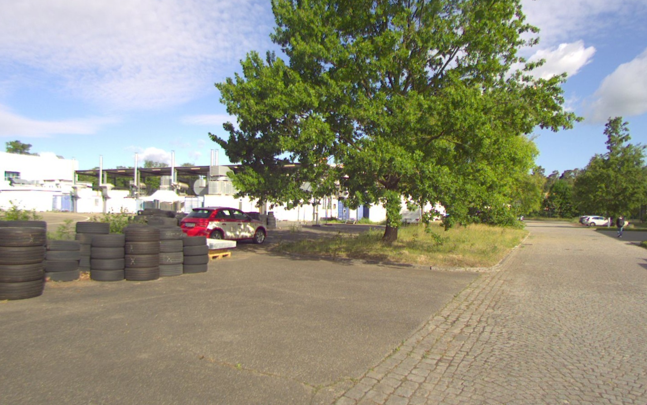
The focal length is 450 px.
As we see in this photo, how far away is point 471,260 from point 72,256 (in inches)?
399

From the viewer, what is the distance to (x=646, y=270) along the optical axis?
41.1 feet

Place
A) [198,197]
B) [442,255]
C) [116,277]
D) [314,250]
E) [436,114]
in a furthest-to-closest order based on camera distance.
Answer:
[198,197], [314,250], [442,255], [436,114], [116,277]

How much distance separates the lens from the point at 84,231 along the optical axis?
890cm

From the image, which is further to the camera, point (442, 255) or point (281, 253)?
point (281, 253)

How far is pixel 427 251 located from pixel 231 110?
275 inches

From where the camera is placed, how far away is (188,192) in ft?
226

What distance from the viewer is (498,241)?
63.4ft

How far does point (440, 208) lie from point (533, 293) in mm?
3137

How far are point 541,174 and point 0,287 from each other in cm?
3747

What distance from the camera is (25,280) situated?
6.49m

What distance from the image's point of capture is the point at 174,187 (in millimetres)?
64939

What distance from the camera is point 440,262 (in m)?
12.7

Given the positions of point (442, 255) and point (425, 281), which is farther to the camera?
point (442, 255)

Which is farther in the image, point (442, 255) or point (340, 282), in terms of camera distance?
point (442, 255)

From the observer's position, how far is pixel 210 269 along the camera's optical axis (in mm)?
10511

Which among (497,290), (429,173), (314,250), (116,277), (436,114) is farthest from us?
(314,250)

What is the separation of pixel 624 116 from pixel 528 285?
198ft

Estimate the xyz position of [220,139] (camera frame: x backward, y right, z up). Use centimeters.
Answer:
(-1380, -320, 186)

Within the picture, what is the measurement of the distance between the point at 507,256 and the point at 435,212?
5.94m

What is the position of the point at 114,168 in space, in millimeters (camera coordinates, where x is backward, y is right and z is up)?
(-70548, -33330, 5199)

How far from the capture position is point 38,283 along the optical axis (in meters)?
7.75

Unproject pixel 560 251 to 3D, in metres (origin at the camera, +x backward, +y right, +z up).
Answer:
(-19.43, 9.99, -1.99)
